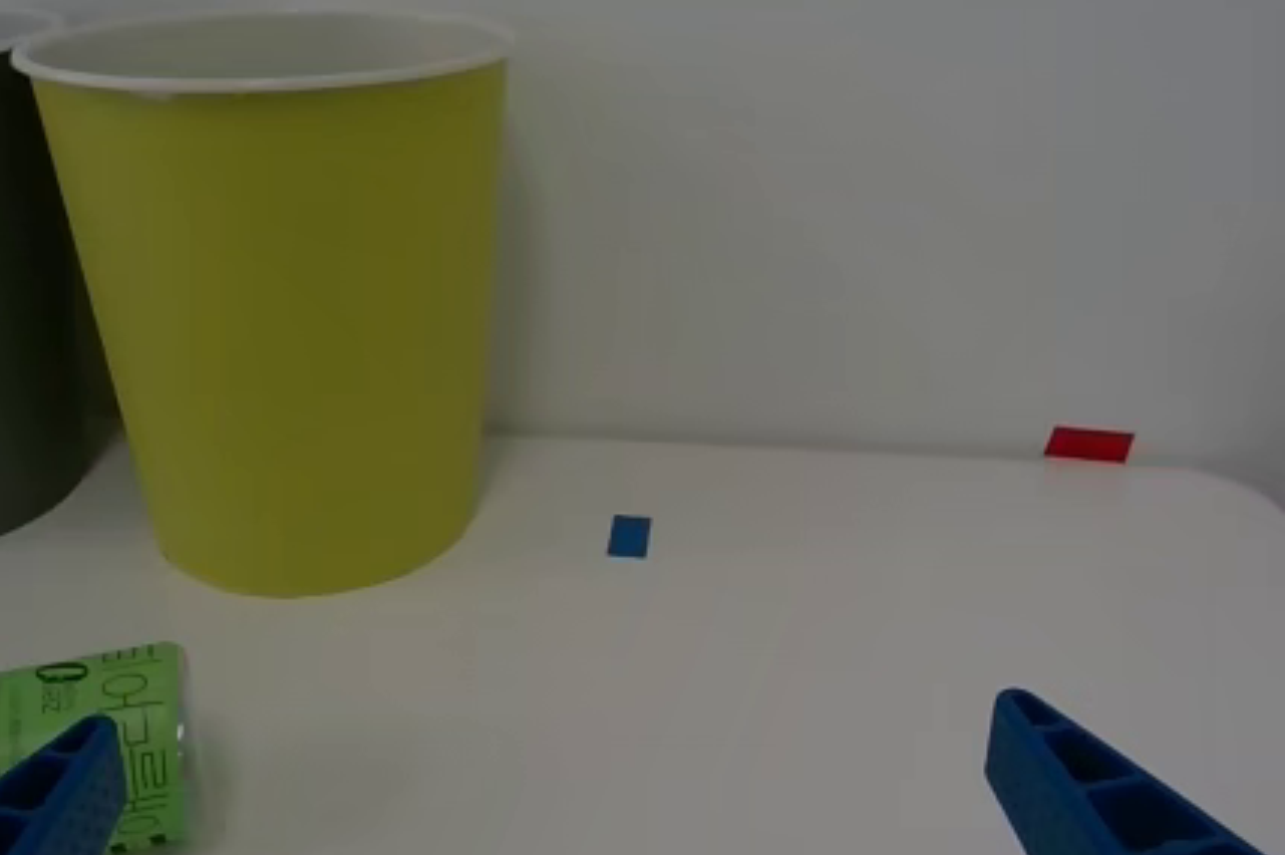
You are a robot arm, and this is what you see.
The real width of the green bin near [293, 338] is roughly 168 mm.
The picture puts the green bin near [293, 338] at a depth of 463 mm.
The estimate for the length of the green bin near [293, 338] is 285 mm.
